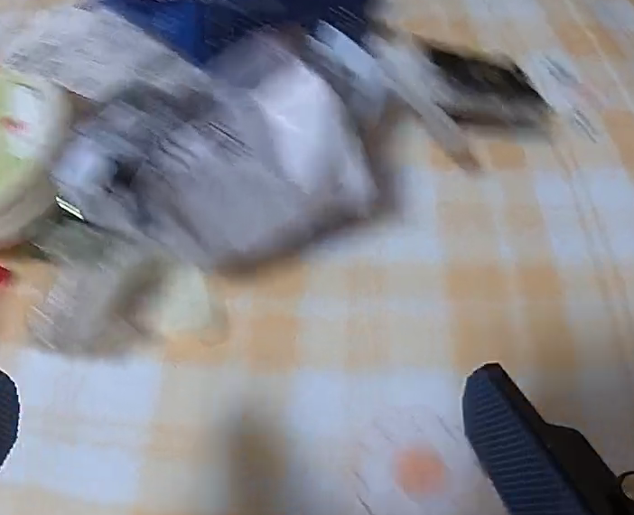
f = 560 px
Less than 200 millimetres from the camera: is that where point (554, 442) is? Answer in JSON. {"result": true}
Which has the larger depth value, point (110, 77) or point (60, 232)? Answer in JSON. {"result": "point (110, 77)"}
Could you work out the distance between point (277, 288) and point (110, 77)? Use mm. Answer in JSON. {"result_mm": 152}
How far from the camera would you say point (99, 54) is? Use mm. Answer in JSON. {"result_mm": 285}
Quick one: depth of point (256, 84)? Use mm. Answer in JSON. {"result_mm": 198}
When you look at this photo, can you tell me which of the two, point (527, 471) or point (277, 288), is positioned farther away from the camera that took it? Answer in JSON. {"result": "point (277, 288)"}
How far do you reckon point (256, 84) is from point (99, 54)? Use mm. Answer in JSON. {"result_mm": 143}
Straight-line distance, point (527, 471) to point (60, 232)? Use mm. Answer in JSON. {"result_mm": 176}
